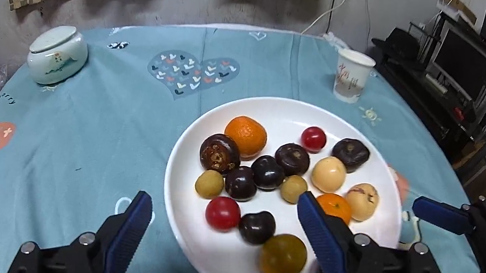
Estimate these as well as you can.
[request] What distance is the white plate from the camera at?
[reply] 17.0 cm
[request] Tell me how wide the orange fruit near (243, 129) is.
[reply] 3.5 cm
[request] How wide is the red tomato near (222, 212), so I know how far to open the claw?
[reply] 2.9 cm
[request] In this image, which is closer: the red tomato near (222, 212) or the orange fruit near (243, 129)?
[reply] The red tomato
